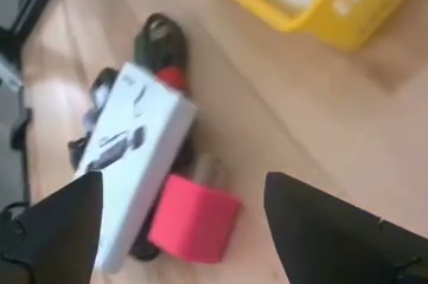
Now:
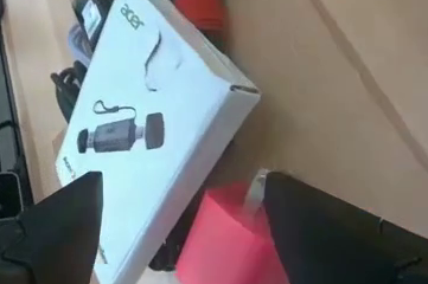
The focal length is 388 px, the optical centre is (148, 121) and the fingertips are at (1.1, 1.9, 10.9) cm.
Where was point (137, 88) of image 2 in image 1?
[129, 118]
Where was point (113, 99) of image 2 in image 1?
[112, 133]
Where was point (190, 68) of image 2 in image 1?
[158, 95]
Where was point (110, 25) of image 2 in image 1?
[115, 89]
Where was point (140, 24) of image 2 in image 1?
[133, 83]
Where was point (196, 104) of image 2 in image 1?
[161, 112]
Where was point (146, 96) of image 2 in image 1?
[134, 121]
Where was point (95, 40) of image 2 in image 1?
[103, 105]
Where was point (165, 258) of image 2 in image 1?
[144, 244]
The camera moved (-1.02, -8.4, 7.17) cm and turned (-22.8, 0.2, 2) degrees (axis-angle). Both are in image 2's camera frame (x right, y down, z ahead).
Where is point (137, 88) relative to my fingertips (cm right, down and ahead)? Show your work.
In image 1: (129, 118)
Lens distortion: small
Without the rotation = (129, 118) rotated by (22.8, -0.2, -2) degrees = (123, -45)
Parallax in y = -45 - 88 = -133 px
Pixels from centre = -45 - 121 = -166 px
Depth = (focal length * move down - pixels from centre * move ahead) / parallax = (388 * (-8.4) - (-166) * 7.17) / (-133) = (-3259.2 - (-1190.22)) / (-133) = -2068.98 / (-133) = 15.6 cm
Right of the camera = (x - centre x) * depth / focal length = (137 - 148) * 15.6 / 388 = -0.4 cm
Down from the camera = (y - centre y) * depth / focal length = (88 - 121) * 15.6 / 388 = -1.3 cm
From the fingertips = (right, down, depth) - fingertips = (-0.4, -1.3, 15.6) - (1.1, 1.9, 10.9) = (-1.5, -3.2, 4.7) cm
Between the fingers? no
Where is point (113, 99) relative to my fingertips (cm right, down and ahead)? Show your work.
In image 1: (112, 133)
Lens distortion: small
Without the rotation = (112, 133) rotated by (22.8, -0.2, -2) degrees = (106, -27)
Parallax in y = -27 - 99 = -126 px
Pixels from centre = -27 - 121 = -148 px
Depth = (focal length * move down - pixels from centre * move ahead) / parallax = (388 * (-8.4) - (-148) * 7.17) / (-126) = (-3259.2 - (-1061.16)) / (-126) = -2198.04 / (-126) = 17.4 cm
Right of the camera = (x - centre x) * depth / focal length = (113 - 148) * 17.4 / 388 = -1.6 cm
Down from the camera = (y - centre y) * depth / focal length = (99 - 121) * 17.4 / 388 = -1.0 cm
From the fingertips = (right, down, depth) - fingertips = (-1.6, -1.0, 17.4) - (1.1, 1.9, 10.9) = (-2.7, -2.9, 6.5) cm
Between the fingers? no
